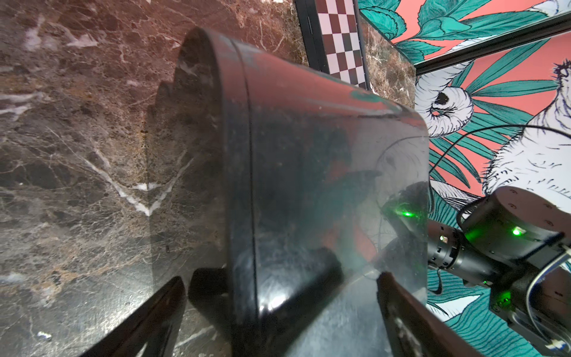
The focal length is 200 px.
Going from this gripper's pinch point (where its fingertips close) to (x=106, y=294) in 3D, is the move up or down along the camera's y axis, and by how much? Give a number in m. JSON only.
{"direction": "down", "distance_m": 0.053}

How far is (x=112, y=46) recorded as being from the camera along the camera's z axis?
0.181 metres

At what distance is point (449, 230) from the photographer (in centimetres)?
24.6

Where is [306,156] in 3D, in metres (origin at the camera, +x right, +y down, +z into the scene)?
(0.012, -0.007, 0.092)

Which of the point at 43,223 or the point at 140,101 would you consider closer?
the point at 43,223

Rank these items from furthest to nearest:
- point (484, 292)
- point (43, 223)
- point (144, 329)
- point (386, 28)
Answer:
point (484, 292) > point (386, 28) > point (43, 223) > point (144, 329)

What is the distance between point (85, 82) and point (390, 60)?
0.636 metres

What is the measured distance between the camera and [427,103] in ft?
2.308

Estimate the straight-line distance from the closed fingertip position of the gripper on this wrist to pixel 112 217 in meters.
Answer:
0.178

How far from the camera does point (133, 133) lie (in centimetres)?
19.2

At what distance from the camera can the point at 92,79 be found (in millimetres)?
173

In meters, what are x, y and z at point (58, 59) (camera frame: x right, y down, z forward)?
(-0.179, -0.086, 0.161)

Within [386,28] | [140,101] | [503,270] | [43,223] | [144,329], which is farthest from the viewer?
[386,28]

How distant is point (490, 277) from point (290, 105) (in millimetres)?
314

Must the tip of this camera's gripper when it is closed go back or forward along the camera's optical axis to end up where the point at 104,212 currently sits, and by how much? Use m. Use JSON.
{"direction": "forward", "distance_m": 0.085}

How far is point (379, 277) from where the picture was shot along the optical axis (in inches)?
3.68

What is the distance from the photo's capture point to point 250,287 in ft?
0.242

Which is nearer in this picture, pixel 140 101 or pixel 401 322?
pixel 401 322

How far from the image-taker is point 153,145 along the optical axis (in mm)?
203

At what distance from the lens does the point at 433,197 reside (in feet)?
2.254

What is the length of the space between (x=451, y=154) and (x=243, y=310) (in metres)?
0.820

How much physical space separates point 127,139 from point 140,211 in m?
0.066

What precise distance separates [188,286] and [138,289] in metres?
0.136

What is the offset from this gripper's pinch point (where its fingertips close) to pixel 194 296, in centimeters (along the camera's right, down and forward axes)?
(-4.2, 0.6, 0.3)

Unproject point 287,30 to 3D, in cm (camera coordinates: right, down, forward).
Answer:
(1.1, -20.8, 31.1)

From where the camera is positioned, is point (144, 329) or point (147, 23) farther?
point (147, 23)
